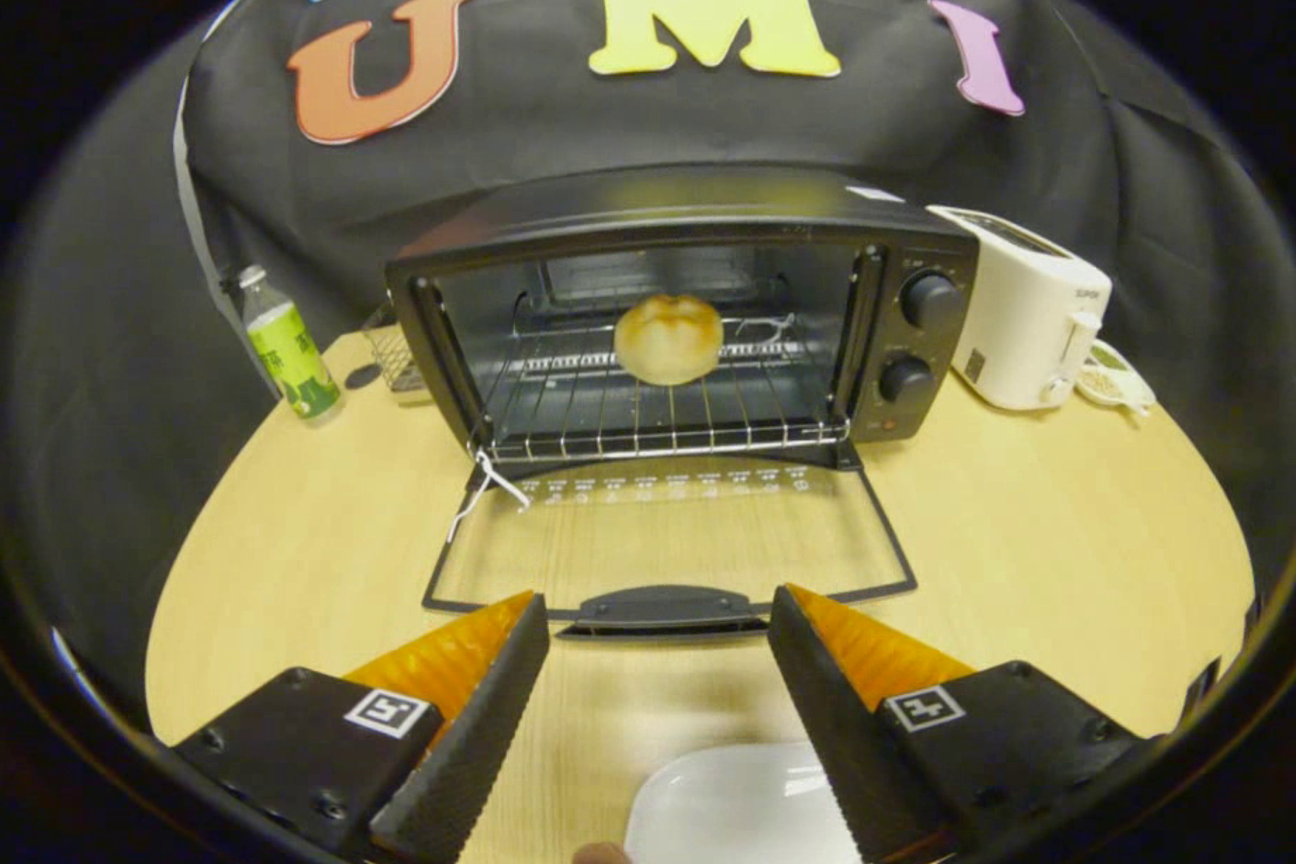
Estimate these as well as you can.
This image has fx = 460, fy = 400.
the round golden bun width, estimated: 6.3 cm
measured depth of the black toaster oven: 26.0 cm
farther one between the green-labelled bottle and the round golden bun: The green-labelled bottle
